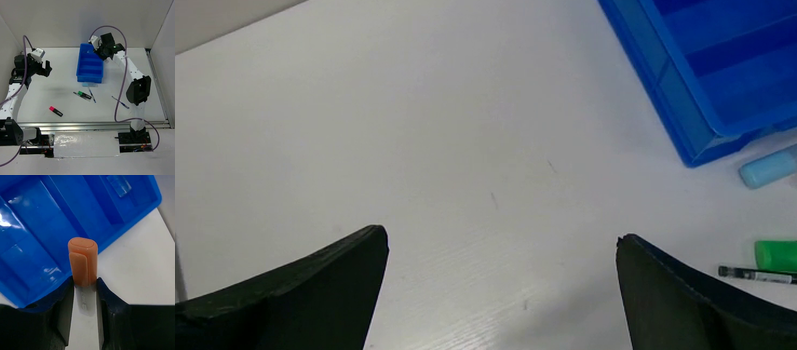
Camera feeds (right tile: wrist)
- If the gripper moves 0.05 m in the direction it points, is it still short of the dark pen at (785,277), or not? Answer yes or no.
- yes
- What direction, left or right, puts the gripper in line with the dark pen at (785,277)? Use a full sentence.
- The dark pen at (785,277) lies to the gripper's right.
